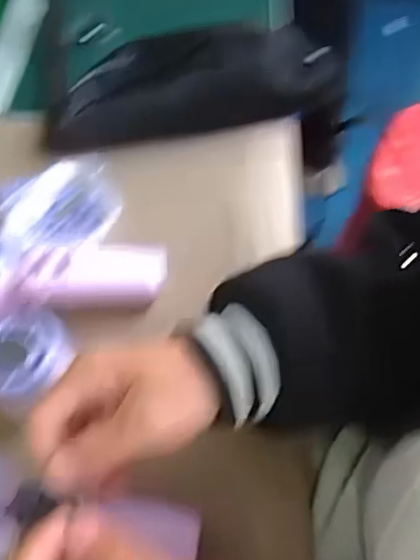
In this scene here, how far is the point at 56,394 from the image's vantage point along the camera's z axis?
327mm

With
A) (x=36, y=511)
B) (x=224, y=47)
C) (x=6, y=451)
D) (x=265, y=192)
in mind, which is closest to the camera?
(x=36, y=511)

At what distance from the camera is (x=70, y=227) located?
1.681 feet

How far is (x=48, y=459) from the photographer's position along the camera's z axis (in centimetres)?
32.1

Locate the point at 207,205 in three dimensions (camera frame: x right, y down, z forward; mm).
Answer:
(-4, -84, 666)

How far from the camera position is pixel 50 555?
11.09 inches

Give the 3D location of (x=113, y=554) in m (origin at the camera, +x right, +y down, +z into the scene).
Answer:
(-0.045, 0.125, 0.286)

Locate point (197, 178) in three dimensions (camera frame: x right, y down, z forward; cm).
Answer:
(-1.4, -10.8, 63.5)

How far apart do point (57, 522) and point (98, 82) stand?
0.42 metres

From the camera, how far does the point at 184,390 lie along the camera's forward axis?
327 mm

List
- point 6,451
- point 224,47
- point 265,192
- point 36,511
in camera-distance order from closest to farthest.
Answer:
point 36,511, point 6,451, point 224,47, point 265,192

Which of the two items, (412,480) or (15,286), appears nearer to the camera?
(412,480)

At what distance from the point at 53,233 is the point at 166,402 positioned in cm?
23.4

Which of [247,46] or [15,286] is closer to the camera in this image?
[15,286]

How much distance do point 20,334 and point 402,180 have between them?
27.61 inches

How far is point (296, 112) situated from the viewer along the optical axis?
24.59 inches

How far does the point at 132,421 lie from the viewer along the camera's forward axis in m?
0.32

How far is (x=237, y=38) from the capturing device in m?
0.57

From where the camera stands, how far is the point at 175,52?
1.897ft

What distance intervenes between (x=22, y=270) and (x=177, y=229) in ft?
0.85

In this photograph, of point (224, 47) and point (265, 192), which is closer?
point (224, 47)

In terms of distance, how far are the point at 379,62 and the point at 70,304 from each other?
1799 millimetres

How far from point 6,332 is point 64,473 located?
13.2 centimetres
